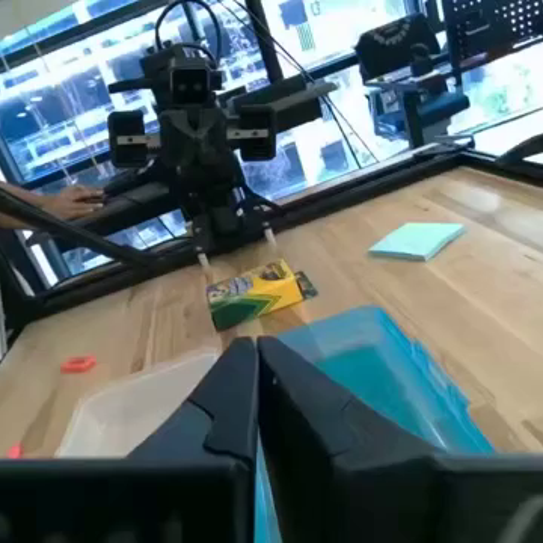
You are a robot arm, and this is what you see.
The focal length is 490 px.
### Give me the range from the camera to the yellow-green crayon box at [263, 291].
529 mm.

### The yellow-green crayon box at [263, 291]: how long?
99 mm.

